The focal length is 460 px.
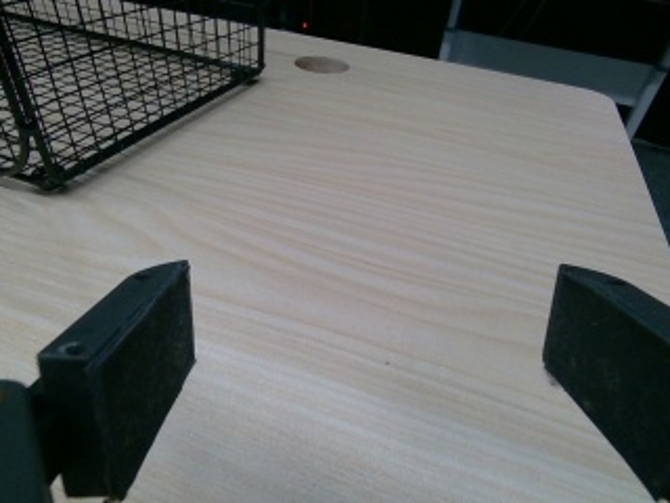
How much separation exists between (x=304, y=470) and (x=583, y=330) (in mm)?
84

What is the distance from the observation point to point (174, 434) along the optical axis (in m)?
0.13

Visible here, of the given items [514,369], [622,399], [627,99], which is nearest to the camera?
[622,399]

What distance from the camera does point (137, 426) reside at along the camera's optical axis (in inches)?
2.50

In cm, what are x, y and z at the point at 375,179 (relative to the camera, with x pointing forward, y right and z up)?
(26.0, 2.3, 4.1)

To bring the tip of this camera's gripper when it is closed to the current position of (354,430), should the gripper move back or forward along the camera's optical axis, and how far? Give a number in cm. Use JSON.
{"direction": "forward", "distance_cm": 2.7}

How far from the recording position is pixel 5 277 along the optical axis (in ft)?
0.57

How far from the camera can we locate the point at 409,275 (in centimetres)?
19.8

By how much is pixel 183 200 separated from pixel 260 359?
0.348ft

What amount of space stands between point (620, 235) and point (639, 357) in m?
0.19

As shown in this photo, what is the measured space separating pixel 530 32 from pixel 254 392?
2044 mm

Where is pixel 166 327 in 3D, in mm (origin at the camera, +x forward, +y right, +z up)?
(71, -27, -12)

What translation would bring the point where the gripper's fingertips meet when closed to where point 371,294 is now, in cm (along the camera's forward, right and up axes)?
(7.4, 0.9, -1.1)

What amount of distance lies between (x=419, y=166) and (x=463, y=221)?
5.7 centimetres

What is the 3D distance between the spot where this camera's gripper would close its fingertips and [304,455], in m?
0.06

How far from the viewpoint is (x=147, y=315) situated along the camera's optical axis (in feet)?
0.21

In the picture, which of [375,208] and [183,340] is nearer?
[183,340]

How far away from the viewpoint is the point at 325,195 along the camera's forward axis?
24.1 centimetres

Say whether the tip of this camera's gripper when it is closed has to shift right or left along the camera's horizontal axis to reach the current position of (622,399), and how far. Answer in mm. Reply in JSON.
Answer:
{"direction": "right", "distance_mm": 43}

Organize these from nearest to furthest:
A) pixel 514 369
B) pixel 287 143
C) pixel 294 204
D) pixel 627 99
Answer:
pixel 514 369
pixel 294 204
pixel 287 143
pixel 627 99

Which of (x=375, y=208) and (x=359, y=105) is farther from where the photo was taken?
(x=359, y=105)

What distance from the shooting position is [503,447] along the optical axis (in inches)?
5.52

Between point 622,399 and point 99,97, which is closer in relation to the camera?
point 622,399

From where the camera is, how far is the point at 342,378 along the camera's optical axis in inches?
6.06

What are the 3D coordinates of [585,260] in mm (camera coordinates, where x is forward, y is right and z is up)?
(219, 119, -4)

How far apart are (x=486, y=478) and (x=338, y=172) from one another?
0.17 metres

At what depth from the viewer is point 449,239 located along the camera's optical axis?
22.1 centimetres
